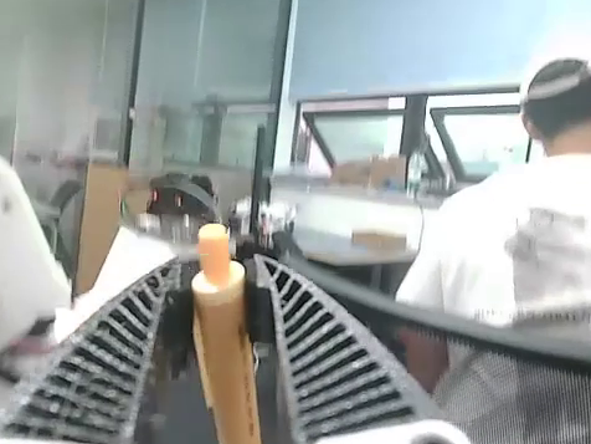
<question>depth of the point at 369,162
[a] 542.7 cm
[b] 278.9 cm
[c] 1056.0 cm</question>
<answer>[b]</answer>
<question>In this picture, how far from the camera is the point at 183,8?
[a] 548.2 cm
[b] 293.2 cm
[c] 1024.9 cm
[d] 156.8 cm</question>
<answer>[b]</answer>
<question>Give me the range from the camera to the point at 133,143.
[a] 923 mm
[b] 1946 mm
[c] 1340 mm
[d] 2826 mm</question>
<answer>[d]</answer>
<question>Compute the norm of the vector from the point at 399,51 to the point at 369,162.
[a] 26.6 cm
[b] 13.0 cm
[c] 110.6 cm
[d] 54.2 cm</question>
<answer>[d]</answer>
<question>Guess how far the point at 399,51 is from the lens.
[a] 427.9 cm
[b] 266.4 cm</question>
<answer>[b]</answer>
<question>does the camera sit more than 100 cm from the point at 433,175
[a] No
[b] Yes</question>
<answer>[b]</answer>
